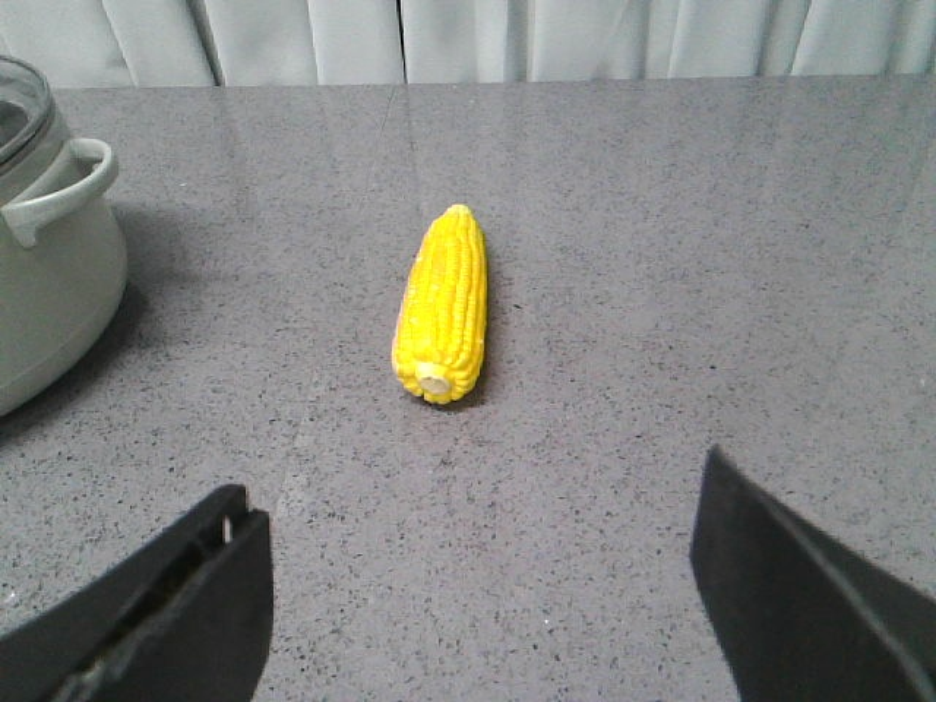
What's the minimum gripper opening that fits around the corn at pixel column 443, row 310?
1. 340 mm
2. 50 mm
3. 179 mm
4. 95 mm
2.
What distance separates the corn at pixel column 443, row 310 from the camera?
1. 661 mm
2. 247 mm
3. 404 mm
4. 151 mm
3.
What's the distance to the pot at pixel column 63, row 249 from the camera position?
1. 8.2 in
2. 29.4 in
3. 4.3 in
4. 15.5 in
4.
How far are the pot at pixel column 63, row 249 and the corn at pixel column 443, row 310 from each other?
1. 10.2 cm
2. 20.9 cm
2.
